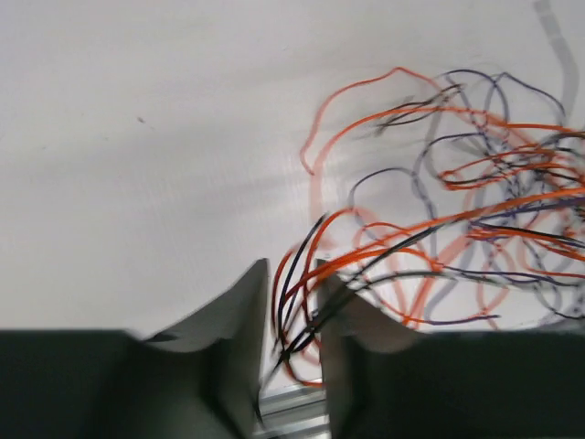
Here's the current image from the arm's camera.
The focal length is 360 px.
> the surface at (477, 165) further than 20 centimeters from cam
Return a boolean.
true
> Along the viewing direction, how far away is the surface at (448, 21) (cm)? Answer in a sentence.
From the viewpoint of this photo, the surface at (448, 21) is 30.8 centimeters away.
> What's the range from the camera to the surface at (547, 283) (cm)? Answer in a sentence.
The depth of the surface at (547, 283) is 35.8 centimeters.
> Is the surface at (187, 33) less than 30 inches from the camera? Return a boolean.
true
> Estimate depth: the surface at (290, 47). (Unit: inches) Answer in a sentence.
The surface at (290, 47) has a depth from the camera of 11.8 inches.
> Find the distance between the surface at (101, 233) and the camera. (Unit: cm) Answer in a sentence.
Along the camera's viewing axis, the surface at (101, 233) is 30.7 centimeters out.
